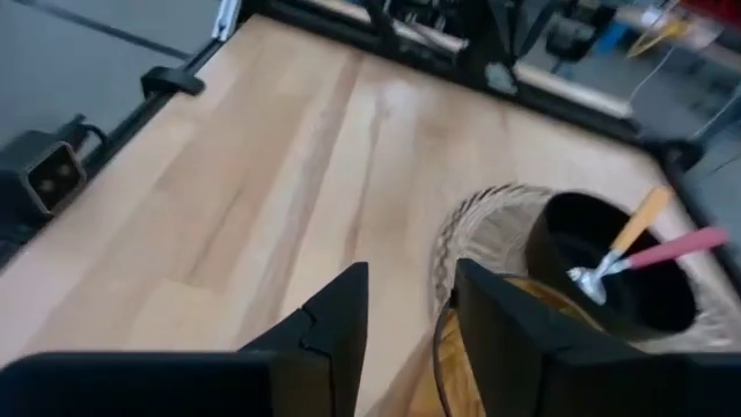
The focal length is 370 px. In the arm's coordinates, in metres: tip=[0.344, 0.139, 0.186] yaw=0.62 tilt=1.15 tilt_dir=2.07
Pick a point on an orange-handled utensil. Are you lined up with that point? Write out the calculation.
Orange-handled utensil: pixel (640, 220)
Going straight down, the gripper lands: below the picture
Error right in the picture ≈ 0.310 m
Error up in the picture ≈ 0.200 m
Picture right, in the arm's axes = (cos(yaw), sin(yaw)) = (cos(0.62), sin(0.62)) = (0.814, 0.581)
Picture up, in the arm's axes = (-sin(yaw), cos(yaw)) = (-0.581, 0.814)
Move = error right × picture right + error up × picture up = 0.310 × (0.814, 0.581) + 0.200 × (-0.581, 0.814) = (0.136, 0.343) m
Goal = tip + move = (0.344, 0.139) + (0.136, 0.343) = (0.480, 0.482) m
Length of the move = √(0.136² + 0.343²) = 0.369 m
Lined up (within 0.02 m)? 0.369 ≥ 0.02, so no
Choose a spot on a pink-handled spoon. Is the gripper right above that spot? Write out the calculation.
Pink-handled spoon: pixel (679, 246)
Going straight down, the gripper lands: below the picture
Error right in the picture ≈ 0.332 m
Error up in the picture ≈ 0.167 m
Picture right, in the arm's axes = (cos(yaw), sin(yaw)) = (cos(0.62), sin(0.62)) = (0.814, 0.581)
Picture up, in the arm's axes = (-sin(yaw), cos(yaw)) = (-0.581, 0.814)
Move = error right × picture right + error up × picture up = 0.332 × (0.814, 0.581) + 0.167 × (-0.581, 0.814) = (0.173, 0.329) m
Goal = tip + move = (0.344, 0.139) + (0.173, 0.329) = (0.517, 0.468) m
Length of the move = √(0.173² + 0.329²) = 0.372 m
Lined up (within 0.02 m)? 0.372 ≥ 0.02, so no
